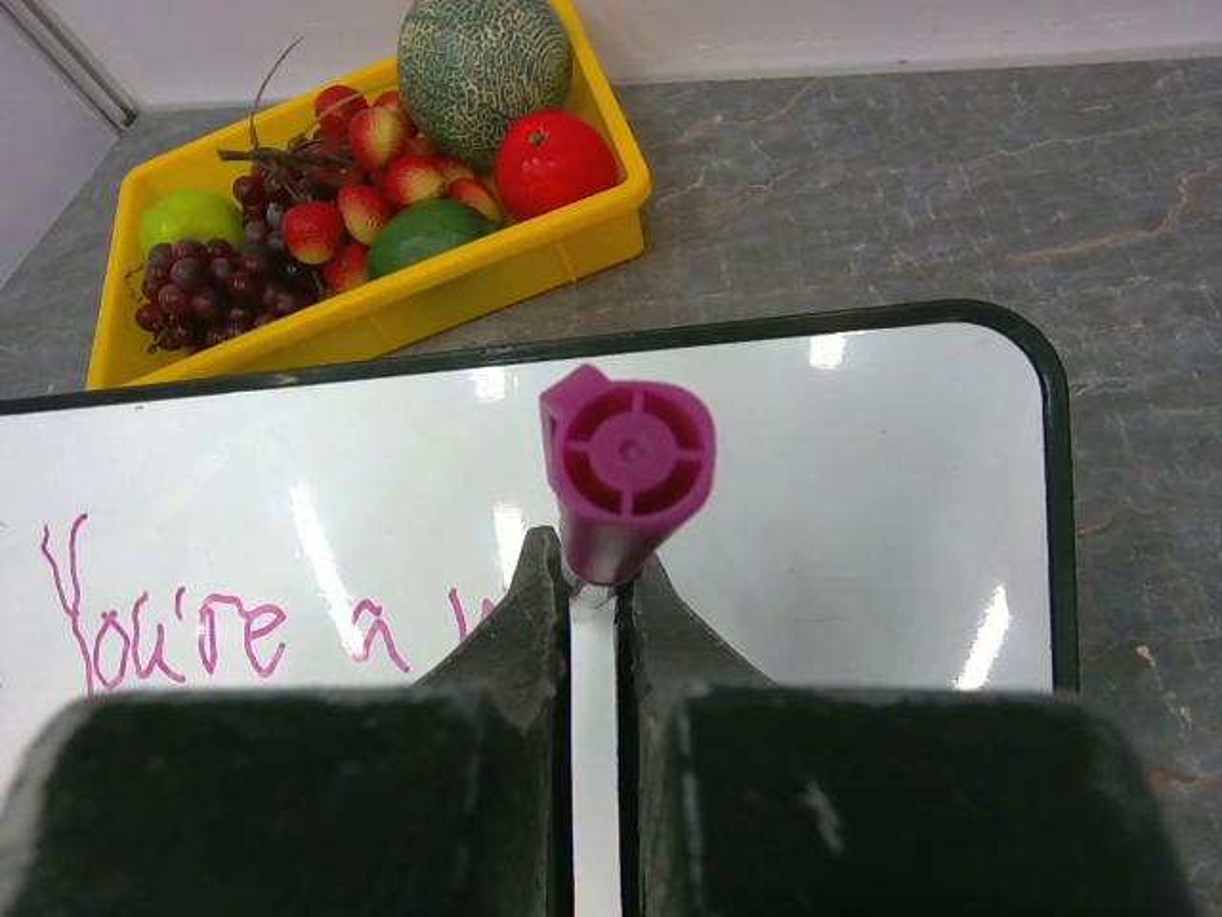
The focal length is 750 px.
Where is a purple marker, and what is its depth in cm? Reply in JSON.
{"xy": [631, 447], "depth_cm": 6.0}
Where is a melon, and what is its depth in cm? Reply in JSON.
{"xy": [482, 62], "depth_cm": 46.2}
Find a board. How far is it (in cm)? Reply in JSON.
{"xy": [312, 530], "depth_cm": 23.4}
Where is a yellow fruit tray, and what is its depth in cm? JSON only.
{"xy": [503, 268], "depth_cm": 45.1}
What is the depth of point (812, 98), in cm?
51.7
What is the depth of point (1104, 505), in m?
0.335
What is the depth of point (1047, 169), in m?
0.436
